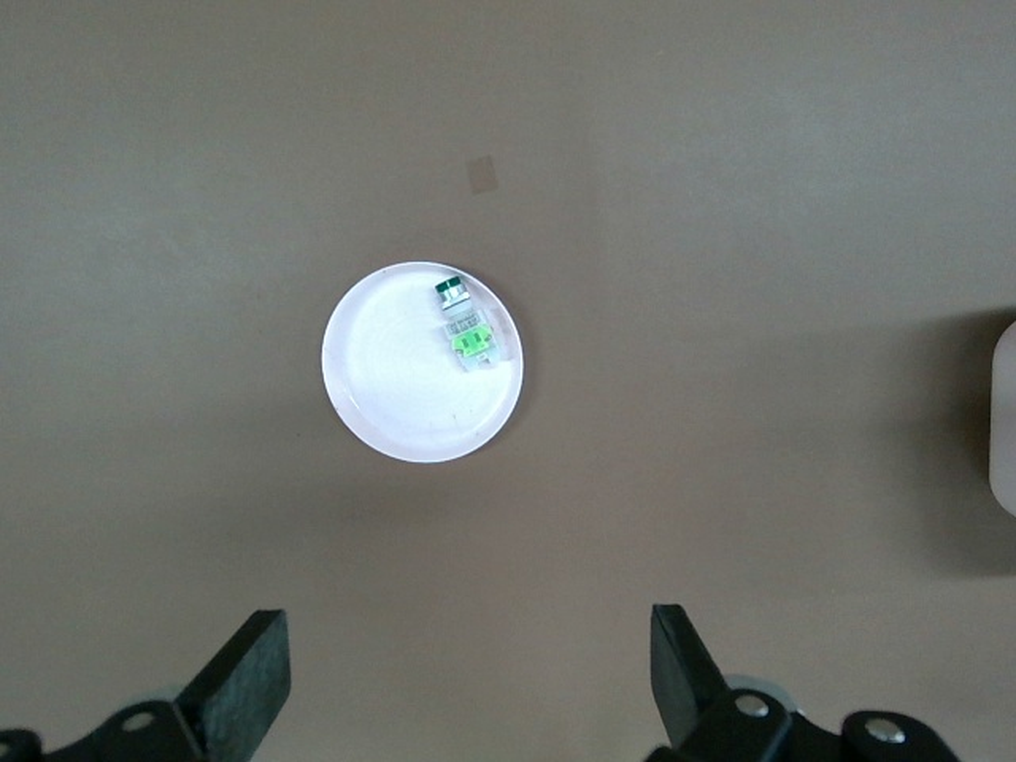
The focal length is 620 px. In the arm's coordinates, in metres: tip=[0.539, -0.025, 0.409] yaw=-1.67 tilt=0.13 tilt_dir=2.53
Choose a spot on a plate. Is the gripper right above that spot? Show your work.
Plate: pixel (404, 396)
Where the gripper would land: (529, 366)
Gap right in the picture ≈ -0.119 m
Gap up in the picture ≈ -0.027 m
Picture right, in the arm's axes = (cos(yaw), sin(yaw)) = (cos(-1.67), sin(-1.67)) = (-0.099, -0.995)
Picture up, in the arm's axes = (-sin(yaw), cos(yaw)) = (0.995, -0.099)
Move = gap right * picture right + gap up * picture up = -0.119 * (-0.099, -0.995) + (-0.027) * (0.995, -0.099) = (-0.015, 0.121) m
Goal = tip + move = (0.539, -0.025) + (-0.015, 0.121) = (0.524, 0.096) m
Length of the move = sqrt((-0.015)^2 + 0.121^2) = 0.122 m
Lined up (within 0.02 m)? 0.122 >= 0.02, so no
